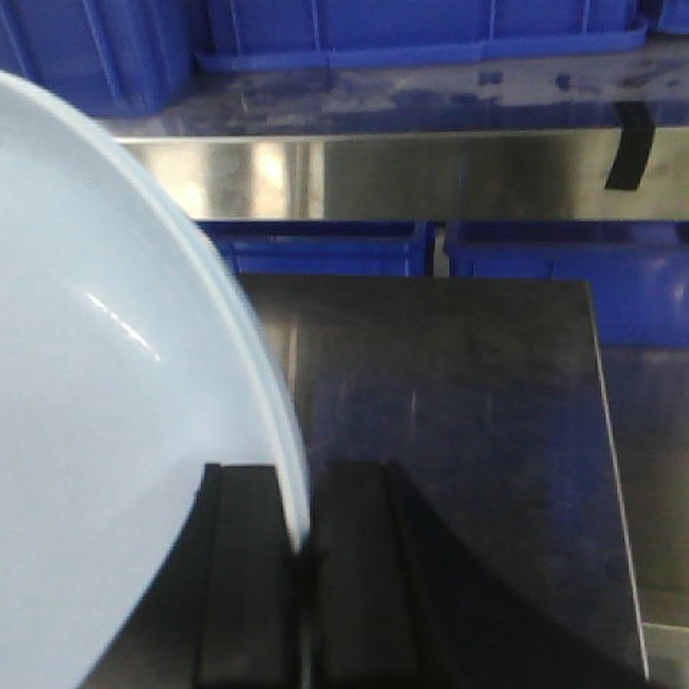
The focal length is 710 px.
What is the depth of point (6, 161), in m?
0.14
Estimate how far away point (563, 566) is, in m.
0.31
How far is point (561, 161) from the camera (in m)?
0.42
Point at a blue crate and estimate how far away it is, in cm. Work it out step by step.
Position in the image: (259, 35)
Edges: (213, 35), (643, 35)
Size in the image = 643 − 213 = 430 px
Physical size ≈ 34.5 cm
Depth = focal length × physical size ÷ size in the image = 710 × 34.5 ÷ 430 = 57.0 cm
